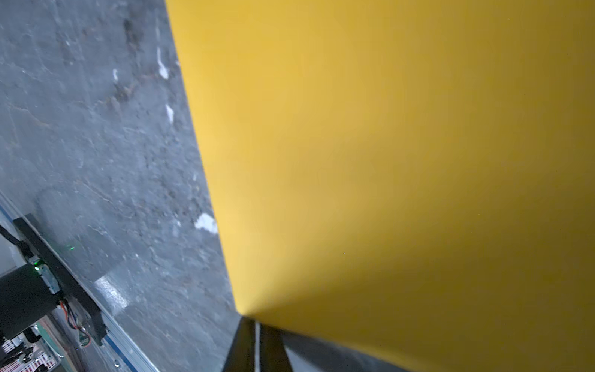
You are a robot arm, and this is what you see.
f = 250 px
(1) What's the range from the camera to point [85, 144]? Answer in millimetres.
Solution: 115 mm.
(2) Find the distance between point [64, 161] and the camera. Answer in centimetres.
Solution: 13.7 cm.
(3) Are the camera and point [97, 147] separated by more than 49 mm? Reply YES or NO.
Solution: YES.
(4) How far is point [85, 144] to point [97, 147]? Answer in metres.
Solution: 0.013 m.
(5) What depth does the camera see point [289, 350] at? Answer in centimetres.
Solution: 9.5 cm.
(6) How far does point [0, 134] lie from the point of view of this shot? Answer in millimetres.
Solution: 194 mm.
